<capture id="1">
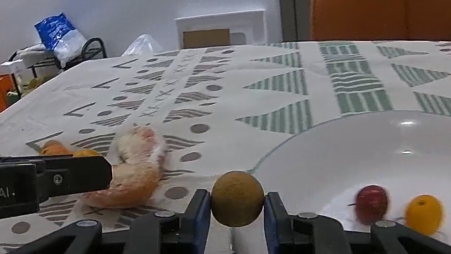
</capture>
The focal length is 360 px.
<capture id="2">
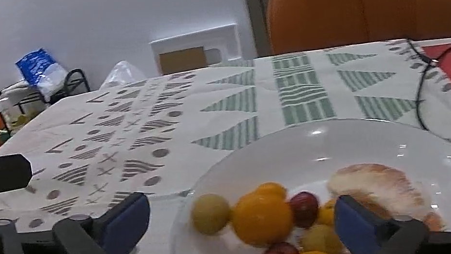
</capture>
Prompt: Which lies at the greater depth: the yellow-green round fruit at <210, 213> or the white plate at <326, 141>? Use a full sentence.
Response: Checking the yellow-green round fruit at <210, 213> against the white plate at <326, 141>, the farther from the camera turns out to be the white plate.

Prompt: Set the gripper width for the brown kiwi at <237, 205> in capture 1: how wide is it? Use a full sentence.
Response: The width of the brown kiwi at <237, 205> in capture 1 is 1.9 cm.

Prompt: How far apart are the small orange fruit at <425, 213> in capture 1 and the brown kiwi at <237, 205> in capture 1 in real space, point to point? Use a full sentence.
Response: The distance separating the small orange fruit at <425, 213> in capture 1 and the brown kiwi at <237, 205> in capture 1 is roughly 12.0 cm.

